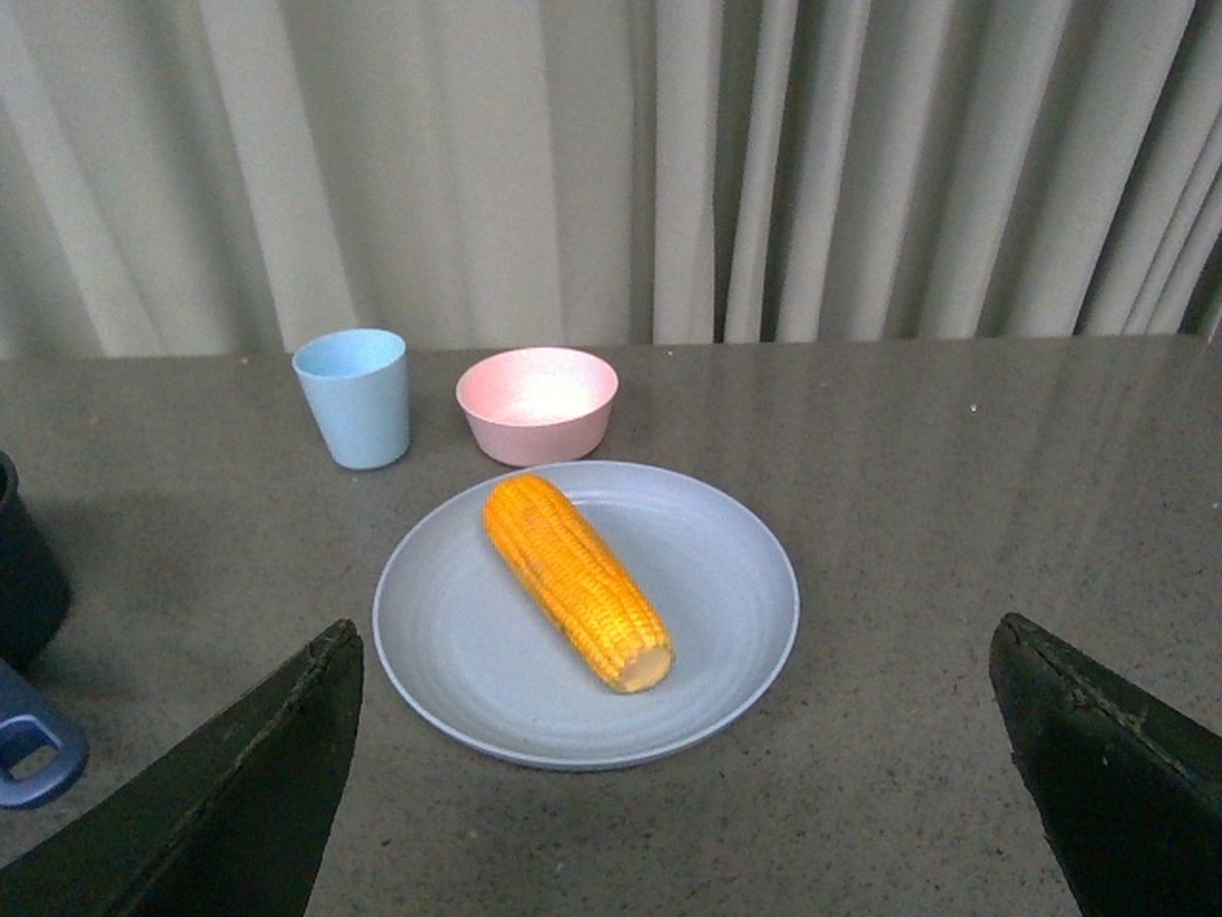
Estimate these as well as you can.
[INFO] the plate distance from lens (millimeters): 397
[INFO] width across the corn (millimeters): 45
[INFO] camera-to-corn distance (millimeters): 410
